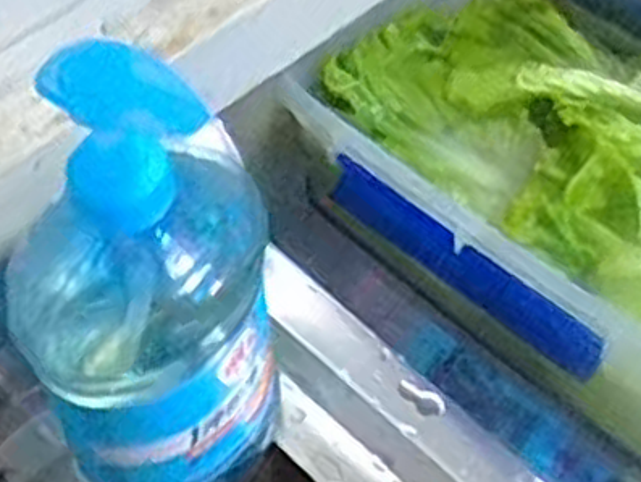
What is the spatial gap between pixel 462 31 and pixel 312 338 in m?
0.212

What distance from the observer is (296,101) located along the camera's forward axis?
22.07 inches

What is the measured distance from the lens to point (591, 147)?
56.3cm

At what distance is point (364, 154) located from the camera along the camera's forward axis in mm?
540

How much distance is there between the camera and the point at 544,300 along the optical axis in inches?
19.44

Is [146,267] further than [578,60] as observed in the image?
No

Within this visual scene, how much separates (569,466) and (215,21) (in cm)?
29.0

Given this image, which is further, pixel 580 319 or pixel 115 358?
pixel 580 319

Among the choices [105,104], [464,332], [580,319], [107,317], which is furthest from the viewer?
[464,332]

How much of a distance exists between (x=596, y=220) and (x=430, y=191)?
0.302 feet

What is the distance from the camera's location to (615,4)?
0.634m

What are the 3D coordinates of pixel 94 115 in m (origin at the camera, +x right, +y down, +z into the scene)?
(-0.071, -0.039, 0.338)

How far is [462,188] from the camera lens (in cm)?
56.7

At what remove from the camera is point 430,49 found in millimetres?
636

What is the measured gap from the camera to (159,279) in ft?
1.401

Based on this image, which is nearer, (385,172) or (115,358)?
(115,358)

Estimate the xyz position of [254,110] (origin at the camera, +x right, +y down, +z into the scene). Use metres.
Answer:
(-0.039, -0.077, 0.635)

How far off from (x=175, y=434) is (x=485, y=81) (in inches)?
11.09

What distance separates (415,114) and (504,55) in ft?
0.228

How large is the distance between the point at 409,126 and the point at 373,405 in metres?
0.158

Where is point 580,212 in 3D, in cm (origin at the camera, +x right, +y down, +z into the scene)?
(13.4, -1.5, 54.4)

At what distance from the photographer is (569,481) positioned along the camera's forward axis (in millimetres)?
561

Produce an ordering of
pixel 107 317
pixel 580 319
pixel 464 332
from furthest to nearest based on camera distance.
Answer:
pixel 464 332 > pixel 580 319 > pixel 107 317
